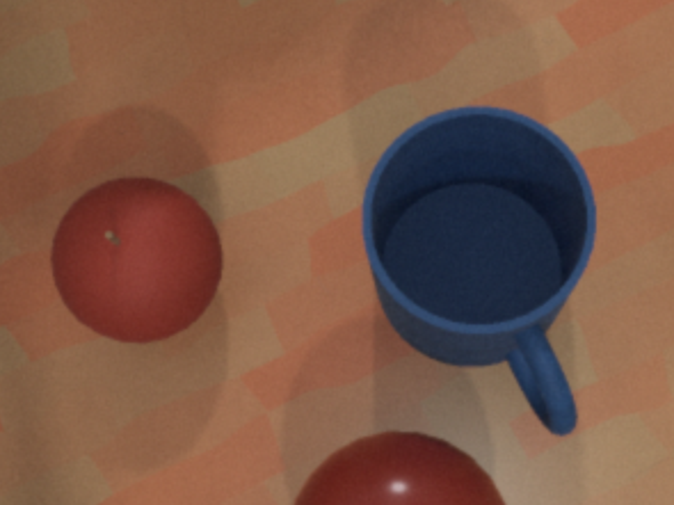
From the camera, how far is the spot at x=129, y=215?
15.9 in

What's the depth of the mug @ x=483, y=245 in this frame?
17.4 in

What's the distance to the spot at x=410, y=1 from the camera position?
18.6 in

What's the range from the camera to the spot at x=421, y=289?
17.4 in

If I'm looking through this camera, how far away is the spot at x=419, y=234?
17.6 in

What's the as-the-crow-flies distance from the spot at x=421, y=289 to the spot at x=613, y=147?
3.9 in

